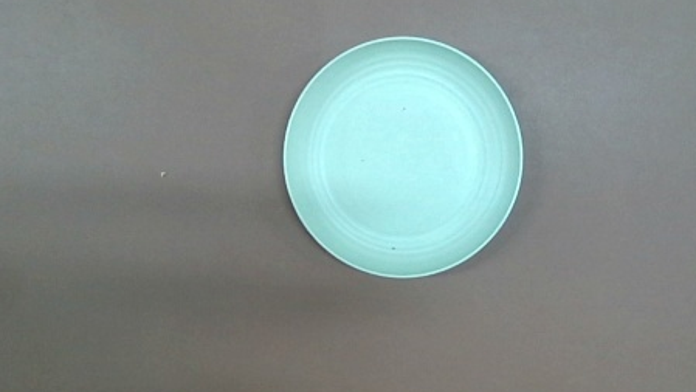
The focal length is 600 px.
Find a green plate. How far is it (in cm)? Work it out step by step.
Location: (403, 157)
Endpoints: (282, 158), (523, 158)
Apparent size = 523 - 282 = 241 px
True size ≈ 23.2 cm
Distance = focal length × true size / apparent size = 600 × 23.2 / 241 = 57.8 cm
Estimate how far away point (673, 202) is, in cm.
60.3
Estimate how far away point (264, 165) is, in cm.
59.4
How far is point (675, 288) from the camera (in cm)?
61.7
